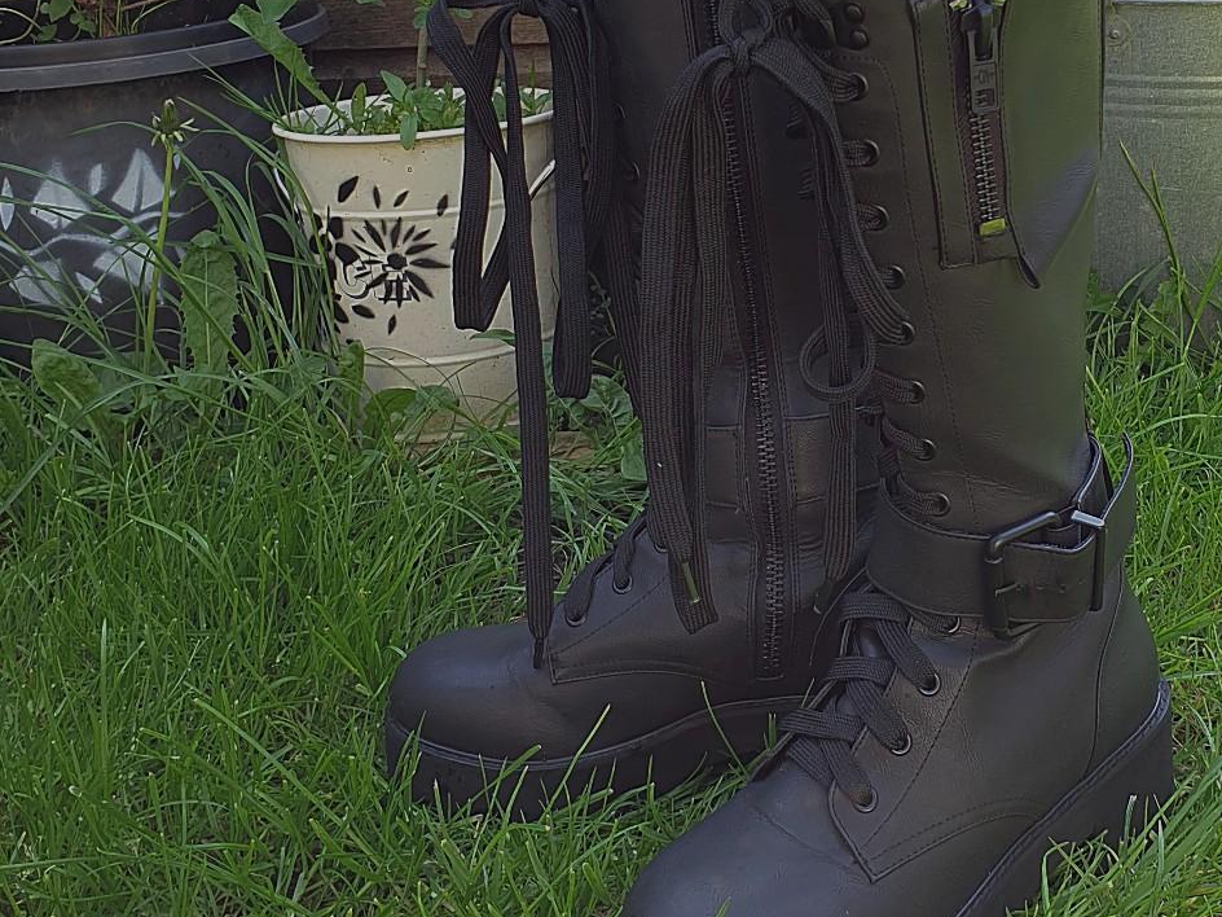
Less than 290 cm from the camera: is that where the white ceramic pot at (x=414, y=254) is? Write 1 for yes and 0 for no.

1

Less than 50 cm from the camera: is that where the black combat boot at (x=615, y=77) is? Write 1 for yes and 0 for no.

0

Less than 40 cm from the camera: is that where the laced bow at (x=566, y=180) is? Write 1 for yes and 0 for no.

0

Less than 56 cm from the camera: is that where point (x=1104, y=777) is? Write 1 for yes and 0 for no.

0

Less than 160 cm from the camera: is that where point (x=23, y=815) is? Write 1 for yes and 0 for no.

1

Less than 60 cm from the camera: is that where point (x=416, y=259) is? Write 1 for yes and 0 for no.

0

